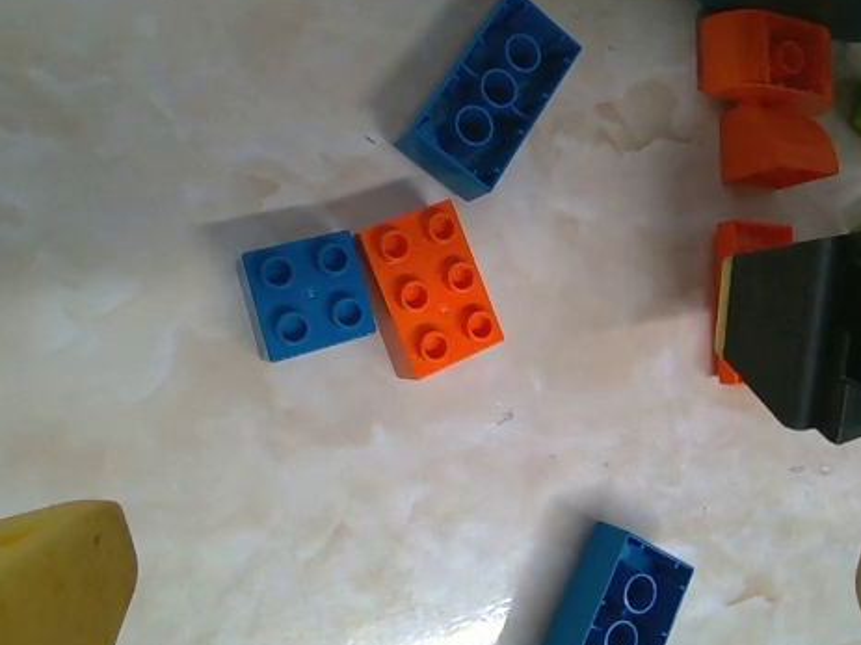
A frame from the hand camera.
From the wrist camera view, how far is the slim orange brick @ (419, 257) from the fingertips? 13.6 cm
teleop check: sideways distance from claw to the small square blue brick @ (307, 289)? left: 5.4 cm
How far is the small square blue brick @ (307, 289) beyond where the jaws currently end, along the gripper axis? 11.5 cm
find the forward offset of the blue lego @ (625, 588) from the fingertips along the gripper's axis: 10.0 cm
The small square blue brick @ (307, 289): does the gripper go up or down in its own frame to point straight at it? down
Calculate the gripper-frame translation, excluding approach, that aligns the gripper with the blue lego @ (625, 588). right: 4.2 cm, down: 12.3 cm
